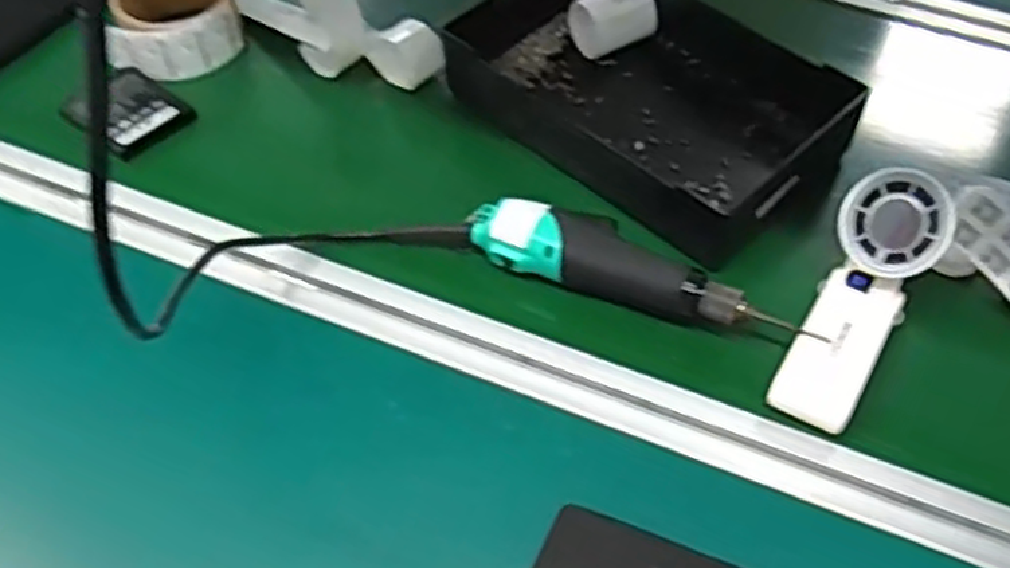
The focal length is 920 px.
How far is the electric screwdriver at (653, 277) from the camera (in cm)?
56.4
